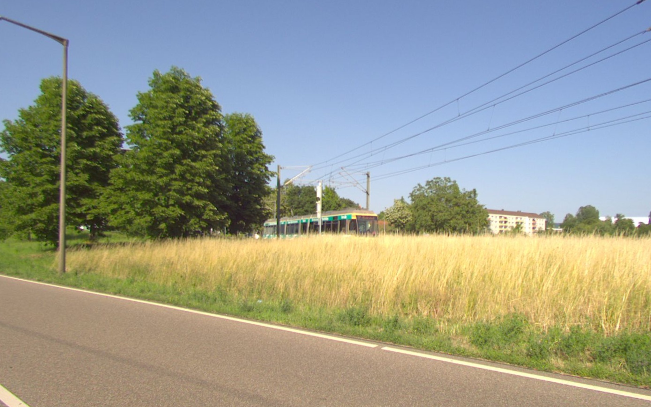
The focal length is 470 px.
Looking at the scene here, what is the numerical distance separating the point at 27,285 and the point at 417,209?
68147mm

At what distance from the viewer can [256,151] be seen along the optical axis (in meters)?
34.6

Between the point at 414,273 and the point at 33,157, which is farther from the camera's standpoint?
the point at 33,157

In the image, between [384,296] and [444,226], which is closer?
[384,296]

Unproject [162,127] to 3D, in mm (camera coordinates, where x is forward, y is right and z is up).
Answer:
(25852, -8831, 3990)

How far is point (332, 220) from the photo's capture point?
136 ft

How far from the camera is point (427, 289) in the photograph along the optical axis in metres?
8.77

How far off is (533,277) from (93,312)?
843 centimetres

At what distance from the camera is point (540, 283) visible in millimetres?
7607

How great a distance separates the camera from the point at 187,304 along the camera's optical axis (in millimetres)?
9912

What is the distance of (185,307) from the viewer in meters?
9.85

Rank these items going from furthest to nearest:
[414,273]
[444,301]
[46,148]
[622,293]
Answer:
1. [46,148]
2. [414,273]
3. [444,301]
4. [622,293]

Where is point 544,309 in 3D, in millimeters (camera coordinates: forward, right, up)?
(6640, 3178, -1499)

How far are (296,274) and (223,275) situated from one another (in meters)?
2.36

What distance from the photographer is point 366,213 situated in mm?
37197

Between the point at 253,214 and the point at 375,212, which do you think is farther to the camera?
the point at 375,212

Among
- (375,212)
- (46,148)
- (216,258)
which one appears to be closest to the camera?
(216,258)

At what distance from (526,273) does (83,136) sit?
1133 inches

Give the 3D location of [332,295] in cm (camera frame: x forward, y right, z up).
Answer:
(977, 16, -190)

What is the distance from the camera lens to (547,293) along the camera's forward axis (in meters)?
7.46

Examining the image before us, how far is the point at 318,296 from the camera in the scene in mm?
9502

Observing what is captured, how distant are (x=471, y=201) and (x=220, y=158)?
55.1 metres

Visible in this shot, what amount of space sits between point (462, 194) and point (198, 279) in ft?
229
